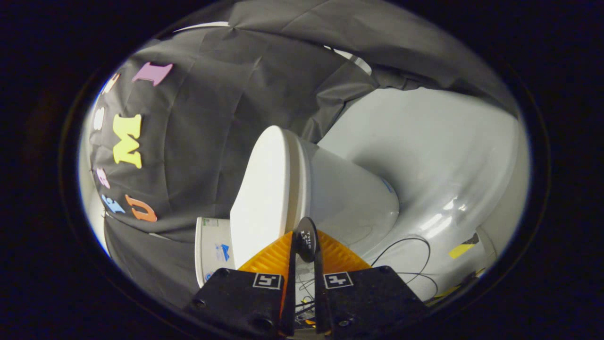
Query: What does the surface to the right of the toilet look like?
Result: smooth, shiny and pale grey
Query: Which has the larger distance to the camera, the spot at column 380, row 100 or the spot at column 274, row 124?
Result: the spot at column 274, row 124
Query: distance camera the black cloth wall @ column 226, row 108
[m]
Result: ~0.709 meters
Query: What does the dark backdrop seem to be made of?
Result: It seems to be made of fabric, with visible creases and folds.
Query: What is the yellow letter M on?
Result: the dark sheet
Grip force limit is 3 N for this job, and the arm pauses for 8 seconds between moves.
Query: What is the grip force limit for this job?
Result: 3 N
